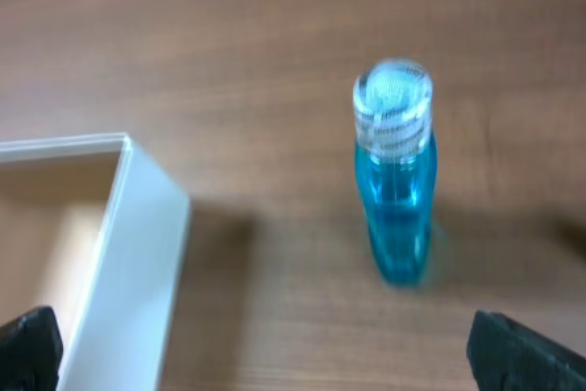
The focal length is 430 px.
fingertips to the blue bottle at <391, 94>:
11 cm
